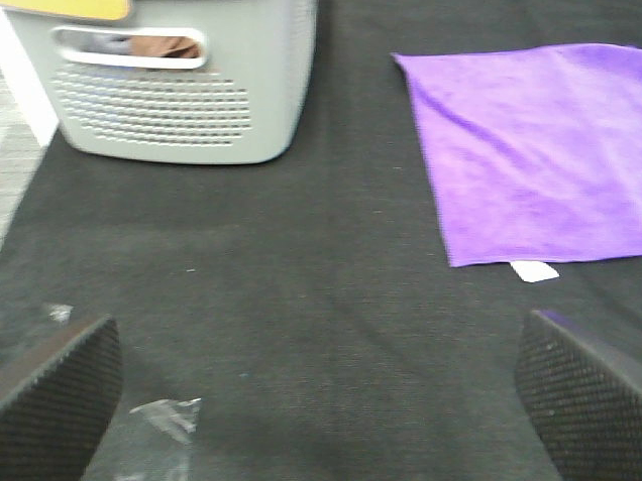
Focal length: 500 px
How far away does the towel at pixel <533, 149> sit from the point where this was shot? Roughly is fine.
21 inches

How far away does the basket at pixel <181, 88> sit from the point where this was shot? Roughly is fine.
16 inches

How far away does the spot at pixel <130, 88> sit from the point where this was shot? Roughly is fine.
16 inches

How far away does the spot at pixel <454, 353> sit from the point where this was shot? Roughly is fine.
15 inches

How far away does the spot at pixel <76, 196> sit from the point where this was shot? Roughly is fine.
19 inches

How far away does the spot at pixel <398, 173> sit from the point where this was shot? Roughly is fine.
20 inches

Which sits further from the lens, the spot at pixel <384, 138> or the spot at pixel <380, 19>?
The spot at pixel <380, 19>

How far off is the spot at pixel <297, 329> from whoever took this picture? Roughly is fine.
16 inches

